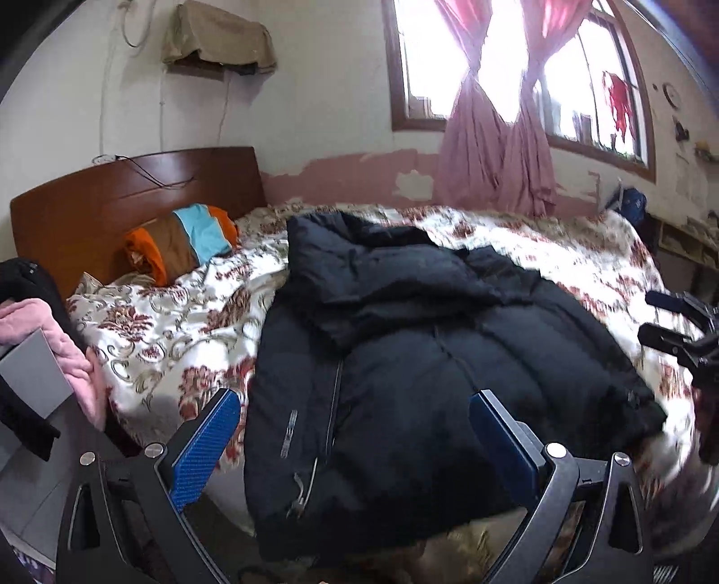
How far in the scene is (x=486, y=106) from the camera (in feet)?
3.309

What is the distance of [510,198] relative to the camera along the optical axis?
1.181 m

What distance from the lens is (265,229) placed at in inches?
51.87

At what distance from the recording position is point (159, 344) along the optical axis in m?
0.440

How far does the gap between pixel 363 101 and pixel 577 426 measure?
65.60 inches

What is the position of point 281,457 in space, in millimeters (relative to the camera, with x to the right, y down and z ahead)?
(-65, 129, 216)

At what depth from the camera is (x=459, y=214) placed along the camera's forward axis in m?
1.067

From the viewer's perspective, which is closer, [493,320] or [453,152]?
[493,320]

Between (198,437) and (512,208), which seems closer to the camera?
(198,437)

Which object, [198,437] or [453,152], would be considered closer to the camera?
[198,437]

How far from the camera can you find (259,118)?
1401 millimetres

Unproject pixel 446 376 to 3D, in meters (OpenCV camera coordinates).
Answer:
(0.085, 0.060, 0.245)

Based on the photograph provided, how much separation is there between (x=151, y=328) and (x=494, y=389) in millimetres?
646

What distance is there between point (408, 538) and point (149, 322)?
660 mm

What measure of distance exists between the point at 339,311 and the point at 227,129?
157.1 centimetres

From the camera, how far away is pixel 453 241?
2.891 feet

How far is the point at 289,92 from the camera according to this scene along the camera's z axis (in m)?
1.281
